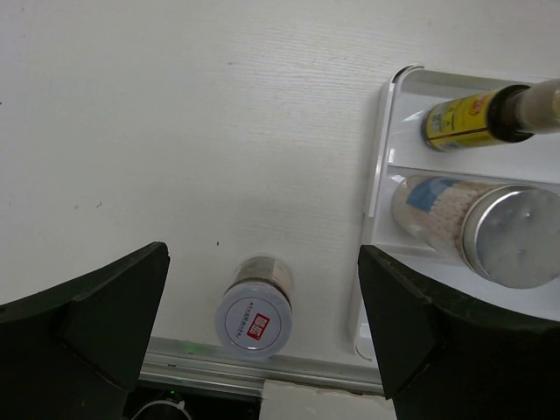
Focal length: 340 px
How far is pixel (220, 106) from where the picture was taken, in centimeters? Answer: It's roughly 33.9 cm from the lens.
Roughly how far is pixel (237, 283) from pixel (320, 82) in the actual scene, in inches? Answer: My estimate is 8.0 in.
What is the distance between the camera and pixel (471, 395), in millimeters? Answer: Depth: 66 mm.
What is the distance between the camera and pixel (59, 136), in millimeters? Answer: Pixel (59, 136) sits about 352 mm away.
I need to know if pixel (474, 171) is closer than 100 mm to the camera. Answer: No
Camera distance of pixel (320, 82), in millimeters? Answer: 331 mm, roughly.
